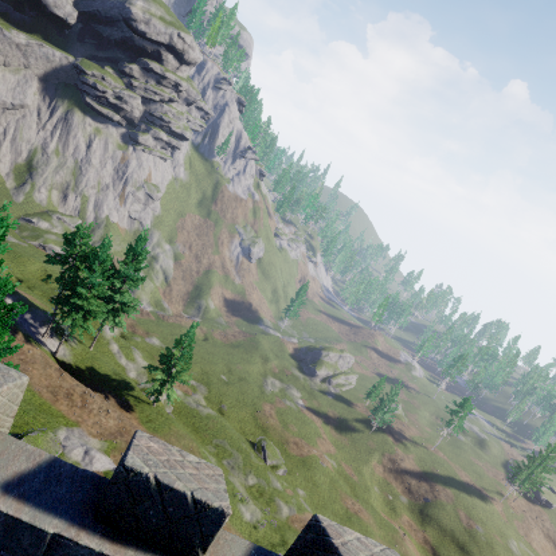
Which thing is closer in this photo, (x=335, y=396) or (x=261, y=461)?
(x=261, y=461)

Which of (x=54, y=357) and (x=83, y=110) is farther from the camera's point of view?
(x=83, y=110)

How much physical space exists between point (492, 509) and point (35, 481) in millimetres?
86634

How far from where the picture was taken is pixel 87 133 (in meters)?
76.1

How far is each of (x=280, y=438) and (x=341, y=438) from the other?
15.8 metres

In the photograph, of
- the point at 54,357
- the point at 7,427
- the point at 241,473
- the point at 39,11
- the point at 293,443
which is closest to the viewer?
the point at 7,427

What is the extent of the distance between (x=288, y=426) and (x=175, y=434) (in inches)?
1002

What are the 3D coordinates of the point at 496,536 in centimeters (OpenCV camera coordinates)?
(3165, 3819, 6752)

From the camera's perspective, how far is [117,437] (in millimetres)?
35183

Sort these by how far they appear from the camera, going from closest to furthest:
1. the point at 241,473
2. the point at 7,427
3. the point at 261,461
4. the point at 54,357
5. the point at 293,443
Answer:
the point at 7,427 → the point at 54,357 → the point at 241,473 → the point at 261,461 → the point at 293,443

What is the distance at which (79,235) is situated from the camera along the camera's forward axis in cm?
3765

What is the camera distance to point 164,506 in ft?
15.6

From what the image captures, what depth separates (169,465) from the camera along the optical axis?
5.16m

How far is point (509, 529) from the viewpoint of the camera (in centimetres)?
7269

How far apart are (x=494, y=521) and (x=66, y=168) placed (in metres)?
91.8

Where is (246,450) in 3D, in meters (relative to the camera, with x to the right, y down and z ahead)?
(-3.93, 19.93, 49.60)

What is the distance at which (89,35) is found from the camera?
7588cm

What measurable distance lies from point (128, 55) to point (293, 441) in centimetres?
7231

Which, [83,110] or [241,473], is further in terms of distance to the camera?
[83,110]

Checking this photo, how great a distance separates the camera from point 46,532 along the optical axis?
4.42m

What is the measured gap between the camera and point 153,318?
70.5 metres

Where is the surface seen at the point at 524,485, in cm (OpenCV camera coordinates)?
(4036, 3457, 7655)

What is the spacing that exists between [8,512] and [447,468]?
86223mm
